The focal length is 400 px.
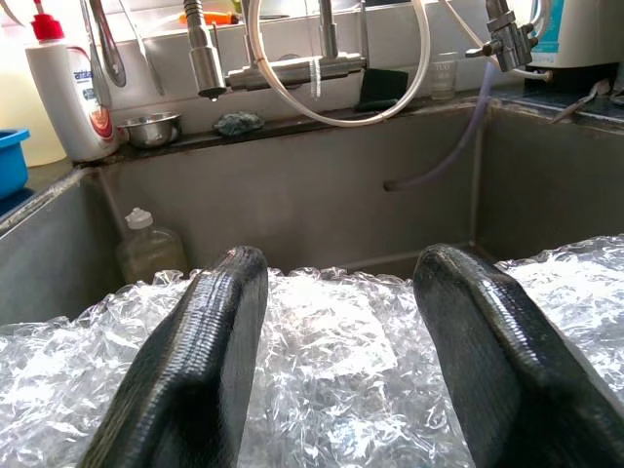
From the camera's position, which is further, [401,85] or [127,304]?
[401,85]

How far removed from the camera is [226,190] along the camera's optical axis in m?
0.538

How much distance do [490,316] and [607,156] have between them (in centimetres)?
38.9

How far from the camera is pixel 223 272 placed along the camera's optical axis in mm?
76

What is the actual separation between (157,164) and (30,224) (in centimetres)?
18.6

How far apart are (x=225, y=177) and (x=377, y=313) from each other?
17.33 inches

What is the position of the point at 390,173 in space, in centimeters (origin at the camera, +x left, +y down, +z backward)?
(-10.9, -8.5, -56.0)

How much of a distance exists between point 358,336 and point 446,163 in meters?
0.499

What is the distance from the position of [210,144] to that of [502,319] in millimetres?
493

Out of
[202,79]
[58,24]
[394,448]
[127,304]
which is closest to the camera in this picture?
[394,448]

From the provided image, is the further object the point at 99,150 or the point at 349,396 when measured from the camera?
the point at 99,150

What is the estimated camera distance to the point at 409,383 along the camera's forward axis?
104 mm

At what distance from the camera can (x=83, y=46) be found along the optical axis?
468mm

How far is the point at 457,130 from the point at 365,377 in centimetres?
51.3

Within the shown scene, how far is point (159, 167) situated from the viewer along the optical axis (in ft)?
1.679

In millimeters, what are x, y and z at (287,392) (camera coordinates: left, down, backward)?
(8, 44, -105)

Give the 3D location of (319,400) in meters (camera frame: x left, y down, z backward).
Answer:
(-0.001, 0.045, -0.102)

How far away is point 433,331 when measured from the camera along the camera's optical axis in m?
0.093

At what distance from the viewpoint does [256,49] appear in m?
0.474

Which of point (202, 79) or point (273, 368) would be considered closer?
point (273, 368)

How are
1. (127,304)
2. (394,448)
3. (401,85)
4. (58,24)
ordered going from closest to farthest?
(394,448) < (127,304) < (58,24) < (401,85)

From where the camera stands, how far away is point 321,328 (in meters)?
0.121

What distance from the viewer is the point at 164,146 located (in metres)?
0.510
